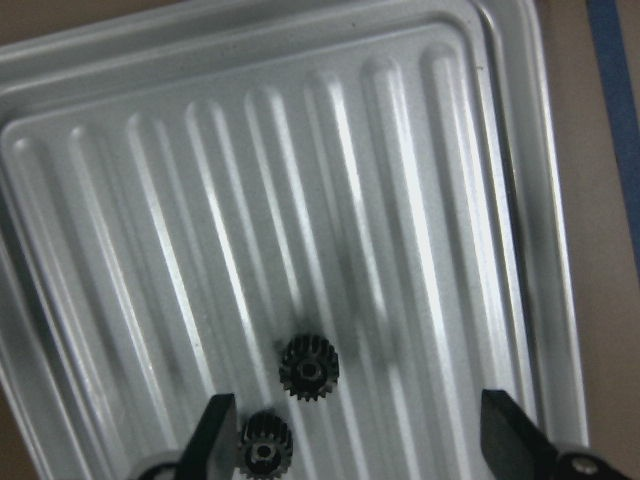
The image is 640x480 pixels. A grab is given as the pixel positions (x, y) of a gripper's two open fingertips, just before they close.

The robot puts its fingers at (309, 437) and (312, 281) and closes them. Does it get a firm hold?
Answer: No

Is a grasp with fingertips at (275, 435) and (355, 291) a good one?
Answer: No

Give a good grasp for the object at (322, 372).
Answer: [[251, 364], [368, 363]]

